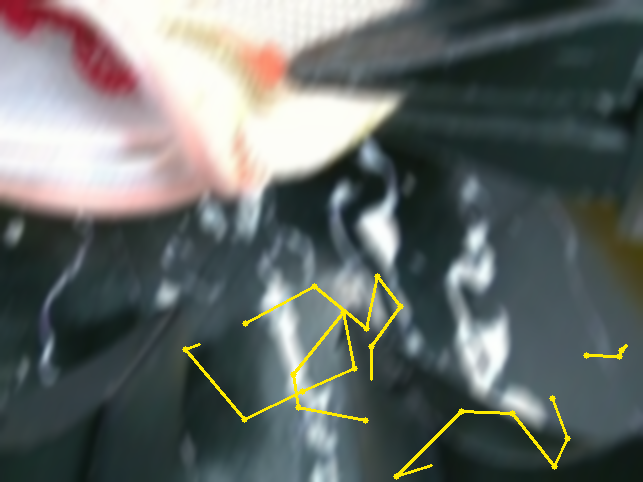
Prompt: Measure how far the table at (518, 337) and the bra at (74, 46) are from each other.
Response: 19 cm

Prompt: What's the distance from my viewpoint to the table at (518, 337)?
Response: 24 cm

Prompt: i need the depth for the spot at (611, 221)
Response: 27 cm

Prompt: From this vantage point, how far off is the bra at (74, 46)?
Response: 14 cm

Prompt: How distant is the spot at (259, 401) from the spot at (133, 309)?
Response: 5 cm

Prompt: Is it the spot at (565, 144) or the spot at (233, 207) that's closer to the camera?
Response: the spot at (565, 144)

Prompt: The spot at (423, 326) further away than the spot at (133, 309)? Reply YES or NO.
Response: YES

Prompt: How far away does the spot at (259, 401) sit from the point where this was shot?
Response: 19 cm

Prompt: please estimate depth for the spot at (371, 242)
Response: 22 cm

